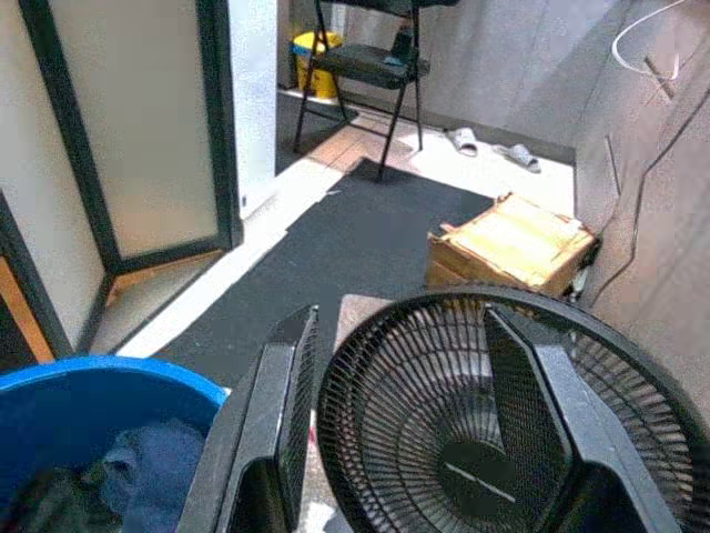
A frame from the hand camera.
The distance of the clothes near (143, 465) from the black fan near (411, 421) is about 22.2 centimetres.
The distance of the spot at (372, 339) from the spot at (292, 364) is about 32.3 centimetres.
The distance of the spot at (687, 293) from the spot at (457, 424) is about 52.3 centimetres.
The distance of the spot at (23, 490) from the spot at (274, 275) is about 84.9 centimetres.
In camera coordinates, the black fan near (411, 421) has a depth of 40.6 centimetres.
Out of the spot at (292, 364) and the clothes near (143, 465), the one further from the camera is the clothes near (143, 465).
